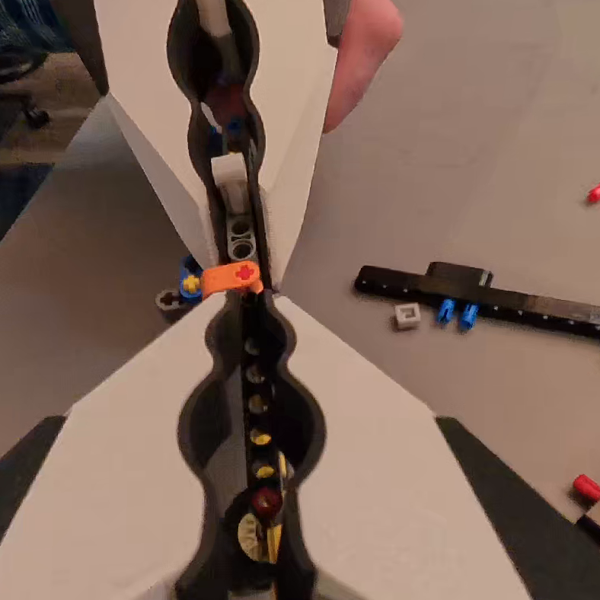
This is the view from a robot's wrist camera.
depth of the black beam at pixel column 256, row 407: 138 mm.
real distance the point at column 501, row 568 to the black beam at pixel column 256, row 407: 76 mm.
which nearer the point at column 517, row 387 or the point at column 501, row 568: The point at column 501, row 568.
point-to-point distance the point at column 570, row 559–the point at column 517, row 387: 134 mm.
point-to-point distance the point at column 217, row 463–the point at column 104, row 531: 130 mm.
est. distance the point at column 434, row 123 to the point at column 19, row 421: 227 mm.
estimated depth of the point at column 217, row 463: 198 mm.
the point at column 434, row 123 distance from viewpoint: 304 mm.
